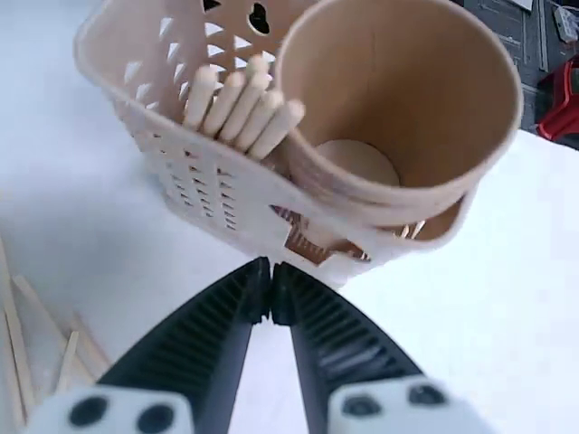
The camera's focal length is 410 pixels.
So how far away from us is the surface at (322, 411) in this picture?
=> About 7.8 cm.
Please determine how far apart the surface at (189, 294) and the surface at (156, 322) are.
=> Estimated: 2.7 cm.
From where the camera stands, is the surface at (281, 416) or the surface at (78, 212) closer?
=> It looks like the surface at (281, 416) is nearer.
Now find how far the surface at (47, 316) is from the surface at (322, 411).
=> approx 24.2 cm
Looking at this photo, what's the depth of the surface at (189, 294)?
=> Looks like 28.1 cm.
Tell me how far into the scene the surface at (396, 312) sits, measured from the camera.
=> About 29.9 cm.
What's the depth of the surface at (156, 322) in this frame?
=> 26.9 cm or so.
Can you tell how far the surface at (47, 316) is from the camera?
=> Depth: 26.0 cm.
